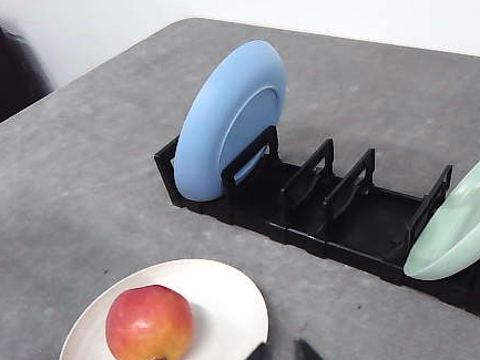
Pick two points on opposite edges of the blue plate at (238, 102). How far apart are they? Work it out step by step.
Actual size ≈ 18.5 cm
Edges: (177, 187), (278, 53)
Apparent size = √((278 - 177)² + (187 - 53)²) = 168 px
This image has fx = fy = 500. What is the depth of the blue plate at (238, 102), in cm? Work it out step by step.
Depth = focal length · actual size / apparent size = 500 · 18.5 / 168 = 55.1 cm
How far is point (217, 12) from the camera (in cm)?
107.3
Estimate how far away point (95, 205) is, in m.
0.682
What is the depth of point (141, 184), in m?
0.703
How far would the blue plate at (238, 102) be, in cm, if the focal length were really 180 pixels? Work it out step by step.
Depth = focal length · actual size / apparent size = 180 · 18.5 / 168 = 19.8 cm
